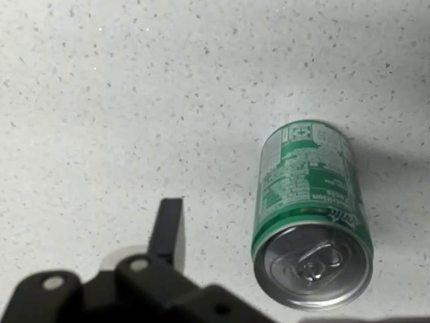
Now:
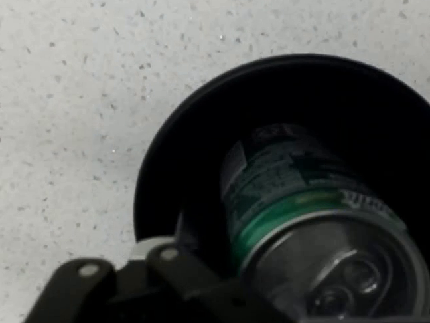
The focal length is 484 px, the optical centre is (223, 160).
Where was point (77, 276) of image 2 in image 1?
on the gripper
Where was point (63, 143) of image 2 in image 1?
out of view
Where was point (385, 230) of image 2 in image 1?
moved
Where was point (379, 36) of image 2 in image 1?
out of view
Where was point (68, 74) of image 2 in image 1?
out of view
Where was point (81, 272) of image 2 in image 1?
on the gripper
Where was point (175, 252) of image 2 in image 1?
on the gripper
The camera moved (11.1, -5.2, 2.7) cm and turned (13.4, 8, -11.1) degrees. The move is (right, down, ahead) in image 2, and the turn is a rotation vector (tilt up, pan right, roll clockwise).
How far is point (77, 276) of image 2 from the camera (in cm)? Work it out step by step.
Match in image 1: it moves with the camera, so can't triangulate
Depth by eye ≈ 11.0 cm
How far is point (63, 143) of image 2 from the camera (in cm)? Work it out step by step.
Match in image 1: out of view, so can't triangulate
Depth by eye ≈ 23.8 cm
